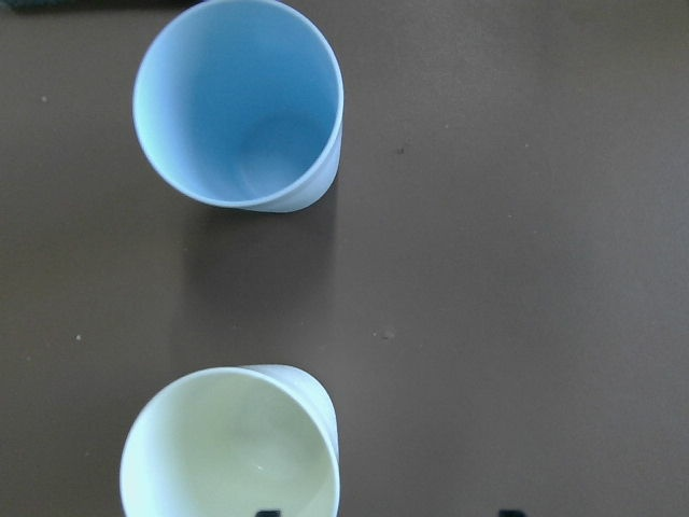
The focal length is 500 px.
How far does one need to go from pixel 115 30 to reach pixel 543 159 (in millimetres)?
239

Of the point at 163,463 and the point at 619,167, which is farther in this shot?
the point at 619,167

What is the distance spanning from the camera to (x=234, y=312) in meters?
0.257

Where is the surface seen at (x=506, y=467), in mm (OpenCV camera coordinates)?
(78, 102, 240)

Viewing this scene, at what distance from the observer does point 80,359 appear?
0.263 metres

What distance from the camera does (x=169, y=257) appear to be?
262mm

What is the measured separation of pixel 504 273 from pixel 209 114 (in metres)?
0.159

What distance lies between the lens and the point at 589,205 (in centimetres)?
24.4

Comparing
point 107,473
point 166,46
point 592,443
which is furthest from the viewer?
point 107,473

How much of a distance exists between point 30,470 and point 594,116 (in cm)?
34.3

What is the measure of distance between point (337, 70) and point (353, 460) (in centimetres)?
18.2

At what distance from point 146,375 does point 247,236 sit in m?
0.089

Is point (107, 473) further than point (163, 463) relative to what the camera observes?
Yes

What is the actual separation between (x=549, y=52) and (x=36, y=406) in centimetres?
32.4

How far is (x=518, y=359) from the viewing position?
0.797 ft

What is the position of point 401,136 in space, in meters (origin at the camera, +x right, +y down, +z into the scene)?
(0.028, -0.062, 0.255)

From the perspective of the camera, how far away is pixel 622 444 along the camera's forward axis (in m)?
0.236

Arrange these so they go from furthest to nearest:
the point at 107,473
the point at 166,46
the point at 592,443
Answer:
the point at 107,473
the point at 592,443
the point at 166,46

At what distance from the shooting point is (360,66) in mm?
260

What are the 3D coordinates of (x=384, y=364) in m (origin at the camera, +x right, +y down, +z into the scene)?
(0.019, 0.054, 0.249)

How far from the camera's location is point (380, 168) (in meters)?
0.255

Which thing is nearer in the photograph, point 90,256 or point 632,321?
point 632,321

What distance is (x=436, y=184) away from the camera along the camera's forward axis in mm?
252
